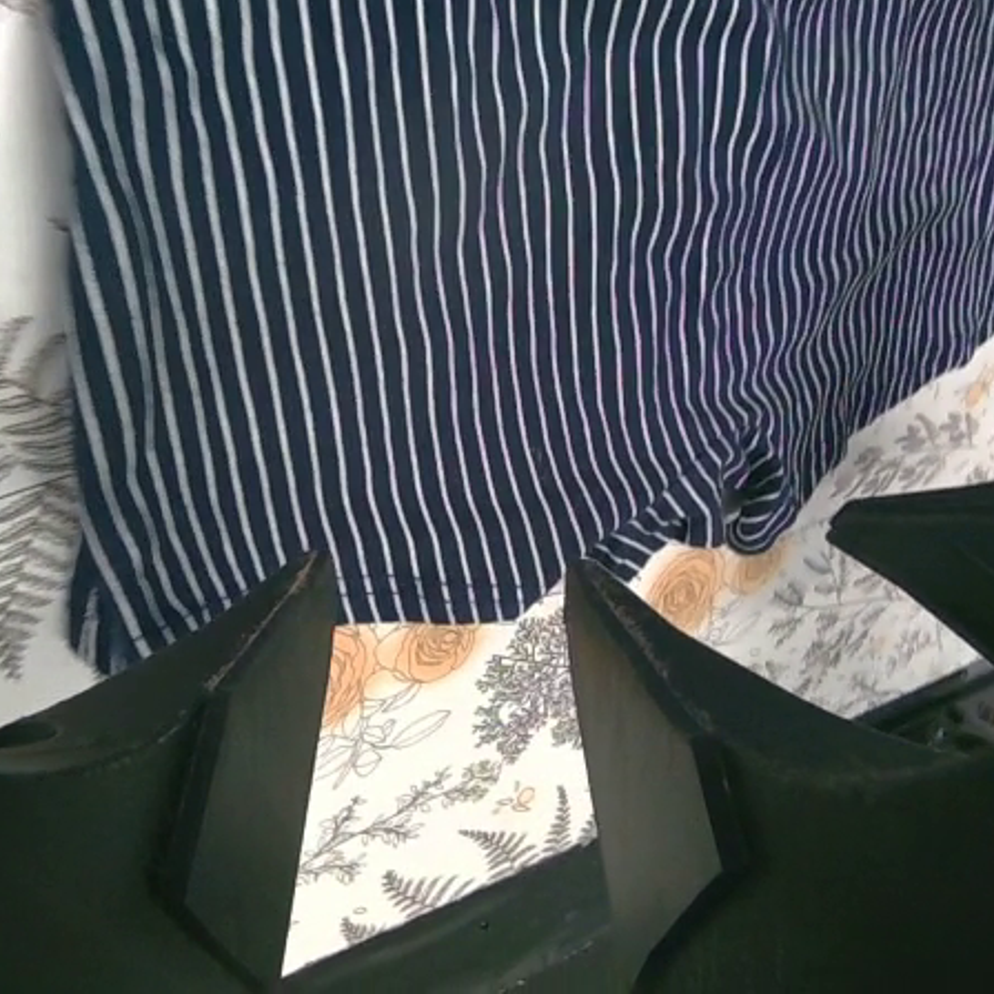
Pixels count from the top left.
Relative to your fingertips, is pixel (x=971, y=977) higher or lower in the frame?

lower

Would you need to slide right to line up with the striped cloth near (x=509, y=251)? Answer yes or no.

yes

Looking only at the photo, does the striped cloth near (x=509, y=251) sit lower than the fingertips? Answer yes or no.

no

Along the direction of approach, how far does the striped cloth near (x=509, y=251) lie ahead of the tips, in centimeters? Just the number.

9.1

